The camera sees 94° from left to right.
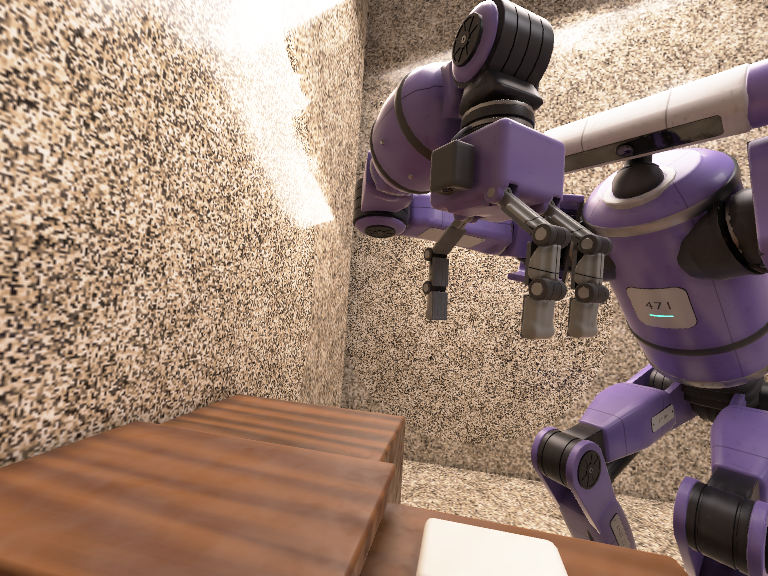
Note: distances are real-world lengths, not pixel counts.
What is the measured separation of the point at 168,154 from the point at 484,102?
1.818 feet

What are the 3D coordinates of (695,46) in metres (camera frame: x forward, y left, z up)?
(1.406, -1.229, 0.953)

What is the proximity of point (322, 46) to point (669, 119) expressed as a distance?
1081mm

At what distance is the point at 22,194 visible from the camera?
1.360 feet

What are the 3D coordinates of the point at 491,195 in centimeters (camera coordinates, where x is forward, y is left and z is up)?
(27.2, -8.2, 7.1)

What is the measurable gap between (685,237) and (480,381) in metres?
1.09

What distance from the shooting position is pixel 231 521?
1.114ft

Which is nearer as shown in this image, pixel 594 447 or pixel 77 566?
pixel 77 566

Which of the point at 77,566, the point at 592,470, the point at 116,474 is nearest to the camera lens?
the point at 77,566

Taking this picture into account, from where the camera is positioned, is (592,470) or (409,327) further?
(409,327)

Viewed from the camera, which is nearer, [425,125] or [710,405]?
[425,125]

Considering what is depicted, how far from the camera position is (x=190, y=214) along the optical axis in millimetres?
665

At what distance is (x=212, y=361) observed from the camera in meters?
0.75

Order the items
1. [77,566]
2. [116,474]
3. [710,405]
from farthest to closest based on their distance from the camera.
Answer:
[710,405] → [116,474] → [77,566]

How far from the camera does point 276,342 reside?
3.275 feet

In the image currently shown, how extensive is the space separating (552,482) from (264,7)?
1.23 meters

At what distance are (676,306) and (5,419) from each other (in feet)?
3.15

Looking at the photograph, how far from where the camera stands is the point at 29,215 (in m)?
0.42

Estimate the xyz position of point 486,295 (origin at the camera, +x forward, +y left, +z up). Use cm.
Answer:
(153.2, -44.1, -3.2)

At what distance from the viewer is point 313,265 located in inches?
47.67

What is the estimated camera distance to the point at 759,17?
136.3 cm

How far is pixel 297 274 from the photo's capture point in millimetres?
1100

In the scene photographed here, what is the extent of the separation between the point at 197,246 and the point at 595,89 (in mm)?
1646
